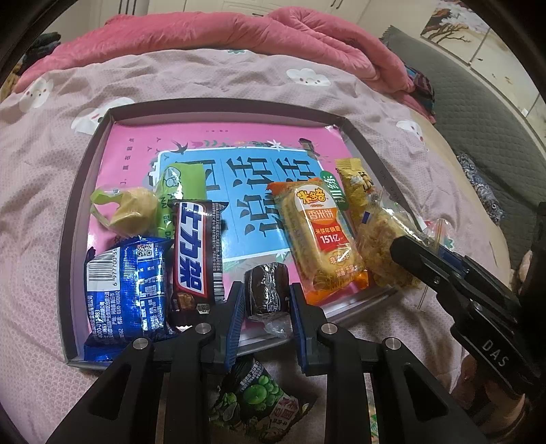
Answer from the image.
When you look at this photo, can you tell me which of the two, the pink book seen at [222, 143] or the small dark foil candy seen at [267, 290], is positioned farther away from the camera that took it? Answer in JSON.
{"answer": "pink book"}
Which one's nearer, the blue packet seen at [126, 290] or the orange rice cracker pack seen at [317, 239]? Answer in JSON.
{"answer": "blue packet"}
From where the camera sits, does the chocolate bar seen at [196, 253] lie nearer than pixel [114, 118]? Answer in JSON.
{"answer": true}
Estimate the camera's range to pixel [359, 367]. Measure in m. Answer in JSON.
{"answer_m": 0.056}
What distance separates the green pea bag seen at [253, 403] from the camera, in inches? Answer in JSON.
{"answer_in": 3.3}
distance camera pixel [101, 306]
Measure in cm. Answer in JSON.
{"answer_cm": 8.0}
